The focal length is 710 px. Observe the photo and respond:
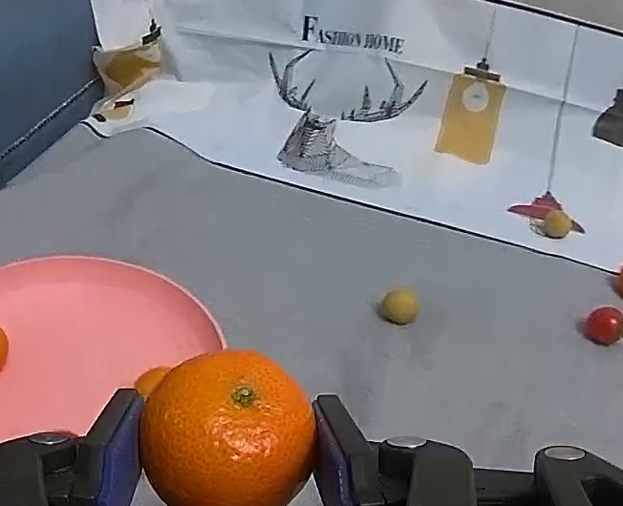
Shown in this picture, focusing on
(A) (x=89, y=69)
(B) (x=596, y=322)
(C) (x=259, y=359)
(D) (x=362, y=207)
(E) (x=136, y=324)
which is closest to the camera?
(C) (x=259, y=359)

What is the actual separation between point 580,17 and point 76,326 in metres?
0.610

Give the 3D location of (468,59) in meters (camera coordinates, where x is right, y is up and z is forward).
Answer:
(0.175, 0.210, 0.755)

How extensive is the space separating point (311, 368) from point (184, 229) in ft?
0.598

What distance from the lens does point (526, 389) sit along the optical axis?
0.491 meters

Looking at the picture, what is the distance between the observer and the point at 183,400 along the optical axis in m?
0.126

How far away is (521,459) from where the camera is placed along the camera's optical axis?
432 mm

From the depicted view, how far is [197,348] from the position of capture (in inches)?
18.11

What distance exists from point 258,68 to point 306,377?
45.2 cm

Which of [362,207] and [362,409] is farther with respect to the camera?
[362,207]

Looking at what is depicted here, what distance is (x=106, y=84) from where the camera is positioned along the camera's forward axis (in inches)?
30.41

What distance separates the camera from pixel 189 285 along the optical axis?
21.10 inches

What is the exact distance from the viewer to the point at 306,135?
2.445ft

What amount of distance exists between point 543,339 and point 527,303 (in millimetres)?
44

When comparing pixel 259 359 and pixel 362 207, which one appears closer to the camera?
pixel 259 359

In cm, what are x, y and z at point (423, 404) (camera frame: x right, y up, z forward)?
(7.6, -10.0, 46.6)

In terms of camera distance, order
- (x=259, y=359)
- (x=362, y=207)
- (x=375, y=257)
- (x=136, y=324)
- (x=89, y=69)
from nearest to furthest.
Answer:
(x=259, y=359) → (x=136, y=324) → (x=375, y=257) → (x=362, y=207) → (x=89, y=69)

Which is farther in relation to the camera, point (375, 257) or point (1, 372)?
point (375, 257)

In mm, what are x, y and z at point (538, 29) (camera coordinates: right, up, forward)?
(253, 242, 733)

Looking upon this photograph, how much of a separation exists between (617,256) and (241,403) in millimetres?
613

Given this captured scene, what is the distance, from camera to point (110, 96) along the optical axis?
770 mm

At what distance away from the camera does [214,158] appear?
696mm

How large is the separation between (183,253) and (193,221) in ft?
0.147
